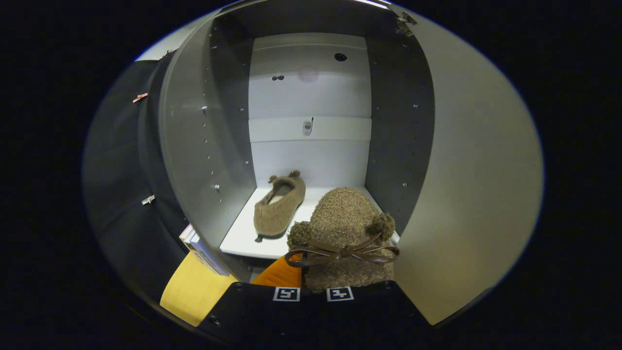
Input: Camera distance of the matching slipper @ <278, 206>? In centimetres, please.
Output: 26.2 cm.
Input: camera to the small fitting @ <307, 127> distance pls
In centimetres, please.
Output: 39.4 cm.
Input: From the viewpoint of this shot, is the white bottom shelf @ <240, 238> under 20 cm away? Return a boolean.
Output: False
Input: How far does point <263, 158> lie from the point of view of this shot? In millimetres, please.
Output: 437 mm.
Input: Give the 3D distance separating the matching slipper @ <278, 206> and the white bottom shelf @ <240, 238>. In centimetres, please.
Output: 10.4 cm.
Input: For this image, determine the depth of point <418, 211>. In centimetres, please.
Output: 19.6 cm.
